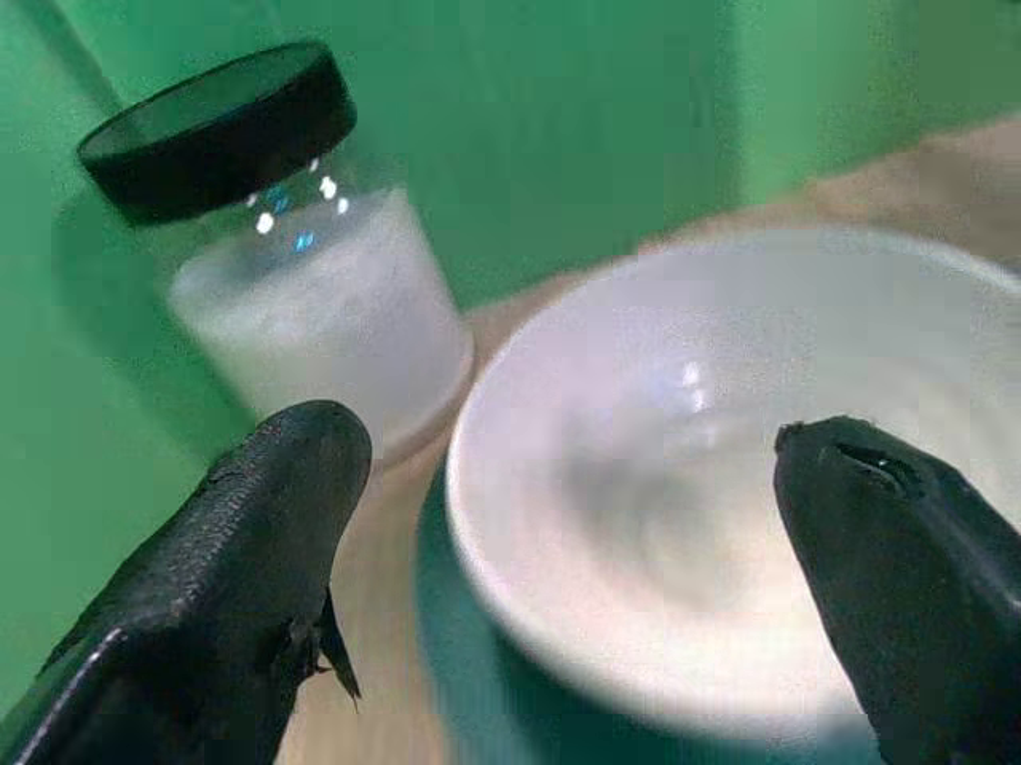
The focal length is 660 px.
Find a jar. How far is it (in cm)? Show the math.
Location: (313, 274)
Edge pixels: (186, 327), (407, 198)
Size in the image = √((407 - 186)² + (327 - 198)²) = 256 px
True size ≈ 10.6 cm
Distance = focal length × true size / size in the image = 660 × 10.6 / 256 = 27.3 cm
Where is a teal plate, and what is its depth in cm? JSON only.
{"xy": [504, 710], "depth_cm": 17.3}
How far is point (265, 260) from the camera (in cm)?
24.2
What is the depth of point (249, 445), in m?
0.082
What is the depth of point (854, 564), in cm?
7.9
